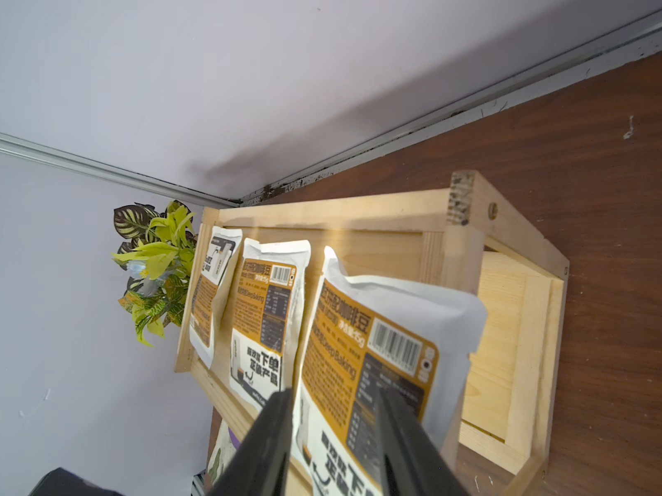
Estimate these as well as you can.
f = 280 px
The spot at pixel (217,442) is at a depth of 66.4 cm.
The spot at pixel (572,270) appears at a camera distance of 25.5 cm.
Seen from the camera, the spot at pixel (220,301) lies at a depth of 25.0 cm.
From the viewpoint of this photo, the spot at pixel (636,251) is 23.0 cm away.
